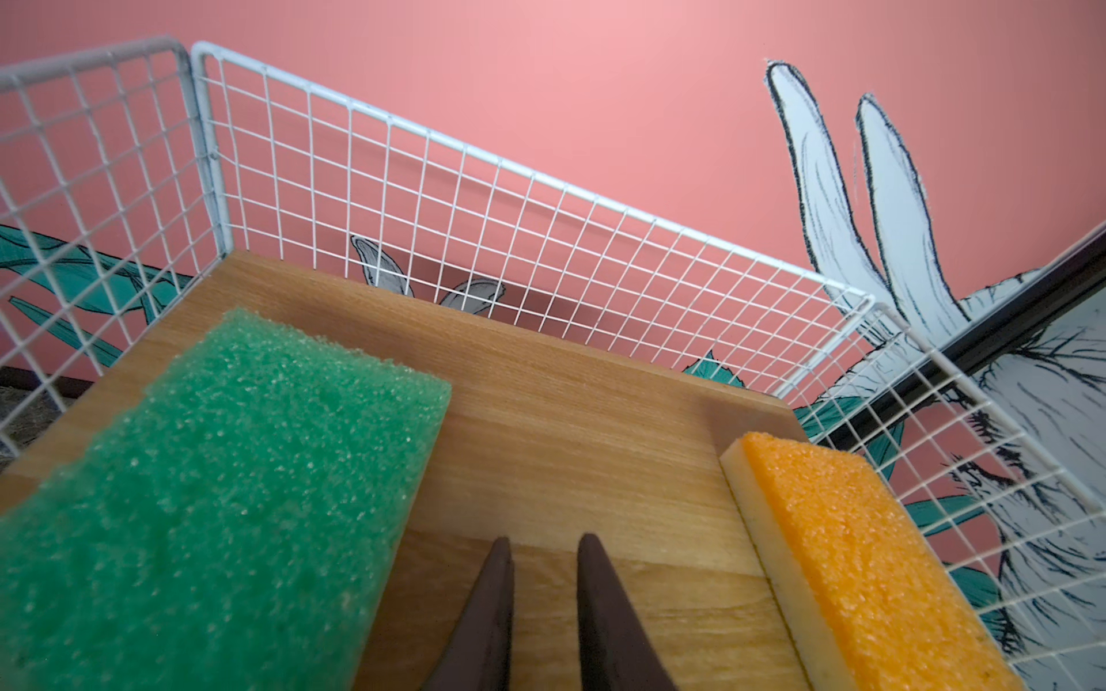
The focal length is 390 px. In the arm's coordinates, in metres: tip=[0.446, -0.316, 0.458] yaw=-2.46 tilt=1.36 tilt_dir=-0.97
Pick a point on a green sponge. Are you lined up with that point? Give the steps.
Green sponge: pixel (209, 497)
Going straight down, the gripper lands at: (535, 562)
Gap right in the picture: about -0.072 m
Gap up in the picture: about 0.003 m
Picture right, in the arm's axes = (cos(yaw), sin(yaw)) = (cos(-2.46), sin(-2.46)) = (-0.777, -0.630)
Picture up, in the arm's axes = (-sin(yaw), cos(yaw)) = (0.630, -0.777)
Move = gap right * picture right + gap up * picture up = -0.072 * (-0.777, -0.630) + 0.003 * (0.630, -0.777) = (0.058, 0.043) m
Target = tip + move = (0.446, -0.316) + (0.058, 0.043) = (0.504, -0.273) m
Length of the move = sqrt(0.058^2 + 0.043^2) = 0.072 m
Lined up (within 0.02 m)? 0.072 >= 0.02, so no
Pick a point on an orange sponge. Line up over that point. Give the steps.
Orange sponge: pixel (862, 550)
Going straight down, the gripper lands at: (535, 562)
Gap right in the picture: about 0.123 m
Gap up in the picture: about 0.019 m
Picture right, in the arm's axes = (cos(yaw), sin(yaw)) = (cos(-2.46), sin(-2.46)) = (-0.777, -0.630)
Picture up, in the arm's axes = (-sin(yaw), cos(yaw)) = (0.630, -0.777)
Move = gap right * picture right + gap up * picture up = 0.123 * (-0.777, -0.630) + 0.019 * (0.630, -0.777) = (-0.084, -0.092) m
Target = tip + move = (0.446, -0.316) + (-0.084, -0.092) = (0.362, -0.408) m
Length of the move = sqrt((-0.084)^2 + (-0.092)^2) = 0.125 m
Lined up to begin with (within 0.02 m)? 0.125 >= 0.02, so no
